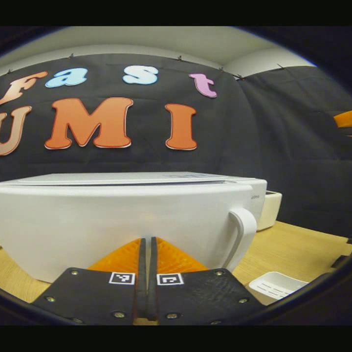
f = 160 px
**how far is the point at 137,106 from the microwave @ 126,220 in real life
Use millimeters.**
577 mm

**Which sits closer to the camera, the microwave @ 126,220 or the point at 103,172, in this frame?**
The microwave @ 126,220

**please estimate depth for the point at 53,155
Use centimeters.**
47.2 cm

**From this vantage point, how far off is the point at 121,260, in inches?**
3.8 in

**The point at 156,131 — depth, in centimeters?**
58.3 cm

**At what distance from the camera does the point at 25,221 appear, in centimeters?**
9.9 cm

